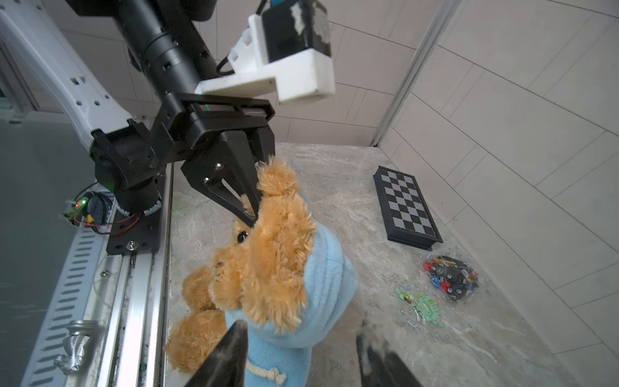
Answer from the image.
### Which one is more in the foreground, the black-and-grey chessboard box or the golden-brown fluffy plush teddy bear?
the golden-brown fluffy plush teddy bear

### How far does the light blue fleece hoodie lie from the point of view of this shot in centimetres?
14.6 cm

### Sanity check: how long is the black-and-grey chessboard box really in centimetres?
25.5 cm

### The black-and-grey chessboard box near column 411, row 229 and the light blue fleece hoodie near column 323, row 269: distance in centimetres?
46.4 cm

